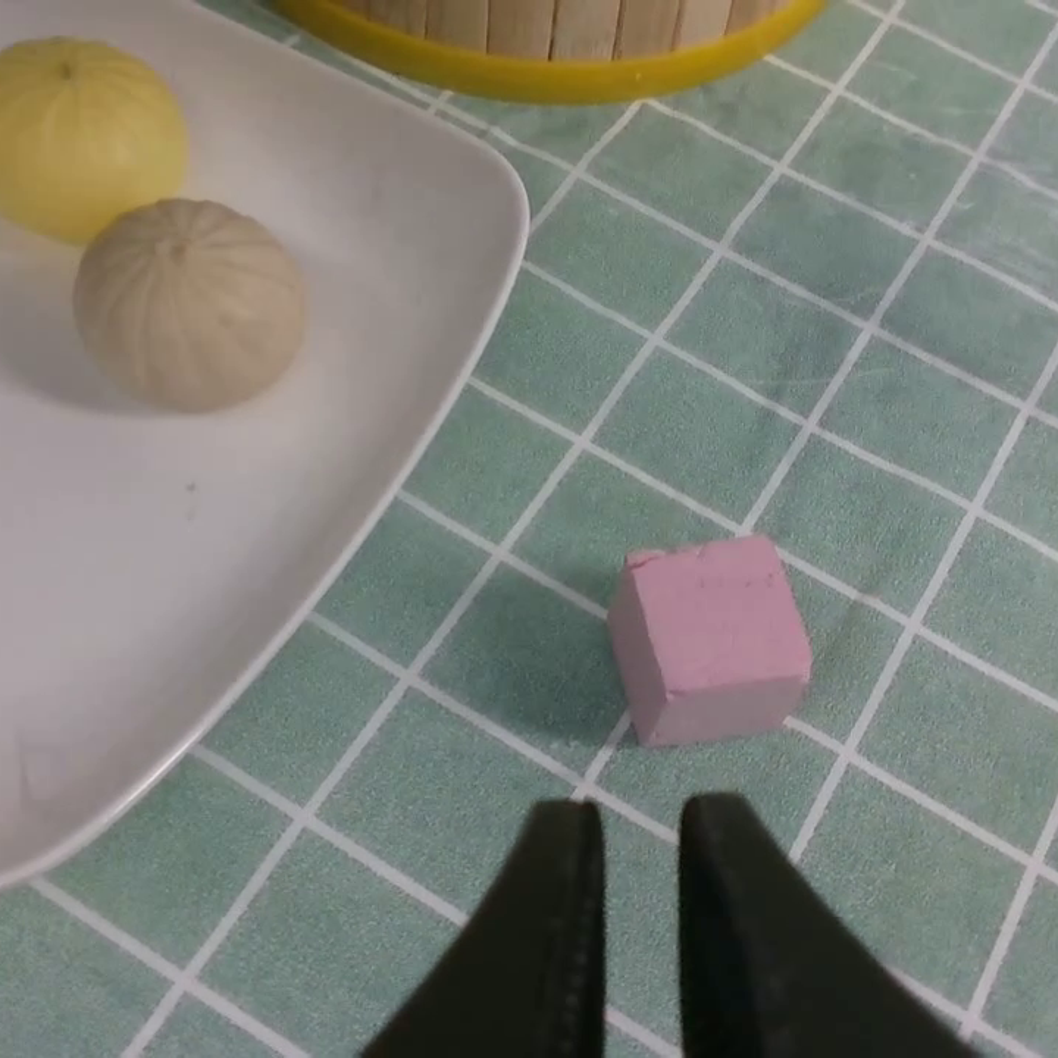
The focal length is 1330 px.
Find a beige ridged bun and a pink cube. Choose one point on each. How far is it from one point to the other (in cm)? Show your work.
Beige ridged bun: at (190, 303), depth ≈ 28.4 cm
Pink cube: at (709, 641), depth ≈ 25.9 cm
Gap in the image plane ≈ 12.8 cm
Depth gap = 28.4 - 25.9 = 2.5 cm
Straight-line distance = √(gap in the image plane² + depth gap²) = √(12.8² + 2.5²) = 13.0 cm
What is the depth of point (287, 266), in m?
0.304
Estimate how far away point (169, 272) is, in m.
0.282
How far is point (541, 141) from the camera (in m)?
0.360
